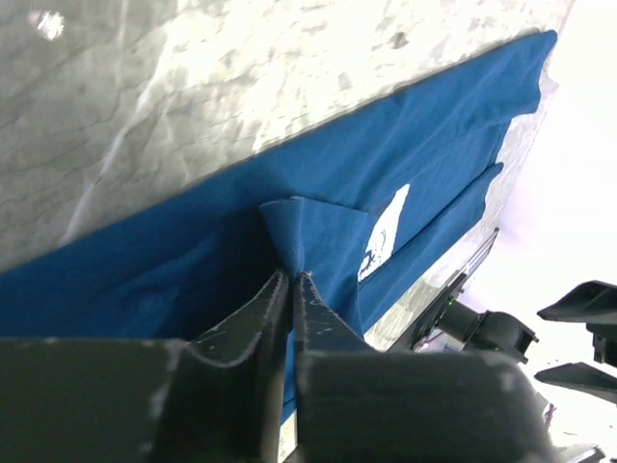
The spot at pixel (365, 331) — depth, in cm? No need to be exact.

Close to 39 centimetres.

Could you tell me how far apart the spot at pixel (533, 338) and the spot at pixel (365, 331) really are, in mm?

My estimate is 395 millimetres.

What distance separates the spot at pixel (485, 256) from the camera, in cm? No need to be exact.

Around 89 centimetres.

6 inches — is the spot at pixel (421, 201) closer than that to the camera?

Nope.

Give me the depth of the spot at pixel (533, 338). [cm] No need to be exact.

Roughly 62 centimetres.

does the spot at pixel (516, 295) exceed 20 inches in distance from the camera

Yep.

